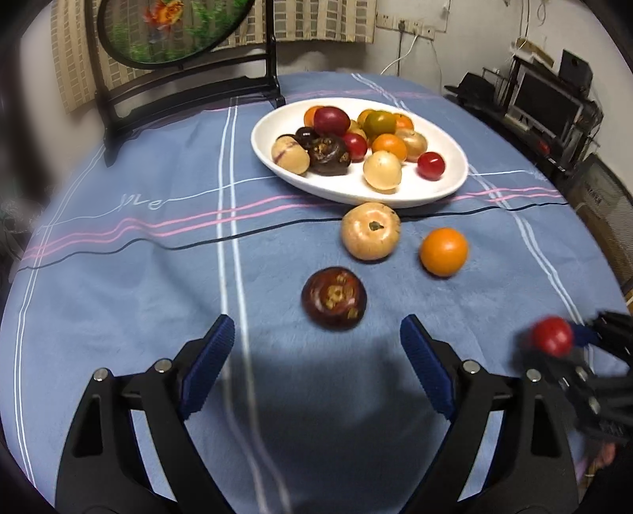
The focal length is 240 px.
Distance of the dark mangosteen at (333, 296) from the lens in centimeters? About 14.4 cm.
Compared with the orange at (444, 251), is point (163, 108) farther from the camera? Yes.
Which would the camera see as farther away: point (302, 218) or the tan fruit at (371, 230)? Point (302, 218).
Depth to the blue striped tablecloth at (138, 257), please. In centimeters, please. About 17.0 cm.
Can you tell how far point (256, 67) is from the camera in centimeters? About 80.9 cm.
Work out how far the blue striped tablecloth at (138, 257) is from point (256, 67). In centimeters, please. About 102.9 cm.
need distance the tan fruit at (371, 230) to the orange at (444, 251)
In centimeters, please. About 5.7 cm.
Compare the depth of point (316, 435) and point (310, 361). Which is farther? Point (310, 361).
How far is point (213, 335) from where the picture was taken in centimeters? About 9.2 cm.
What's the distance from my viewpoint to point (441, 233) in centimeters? About 16.5 cm.
